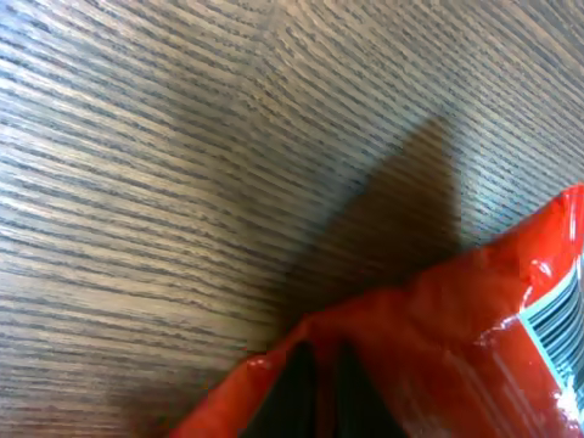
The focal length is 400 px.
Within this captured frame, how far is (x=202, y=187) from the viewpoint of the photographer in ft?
0.271

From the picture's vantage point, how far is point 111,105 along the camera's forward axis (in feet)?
0.237

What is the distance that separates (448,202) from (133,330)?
0.273 feet

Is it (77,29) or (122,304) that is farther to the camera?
(122,304)

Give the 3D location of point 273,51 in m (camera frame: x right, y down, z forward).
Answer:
(-0.003, -0.032, 0.077)

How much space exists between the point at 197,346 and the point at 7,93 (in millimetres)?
63

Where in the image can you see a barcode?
[562, 335]

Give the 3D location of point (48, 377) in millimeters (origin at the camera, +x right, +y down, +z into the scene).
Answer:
(-52, 34, 88)

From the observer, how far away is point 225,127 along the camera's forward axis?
0.079m

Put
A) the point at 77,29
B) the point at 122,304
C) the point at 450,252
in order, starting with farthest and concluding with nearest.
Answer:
the point at 450,252 > the point at 122,304 > the point at 77,29

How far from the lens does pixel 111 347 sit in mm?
90

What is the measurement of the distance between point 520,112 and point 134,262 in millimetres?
101

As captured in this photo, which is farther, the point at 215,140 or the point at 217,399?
the point at 217,399

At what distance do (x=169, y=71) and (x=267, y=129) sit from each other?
0.021 meters

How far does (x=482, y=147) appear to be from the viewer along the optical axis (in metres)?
0.100

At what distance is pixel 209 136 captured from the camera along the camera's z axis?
79 mm

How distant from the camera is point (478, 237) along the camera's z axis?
0.112m

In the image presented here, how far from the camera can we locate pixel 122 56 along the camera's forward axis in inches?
2.76
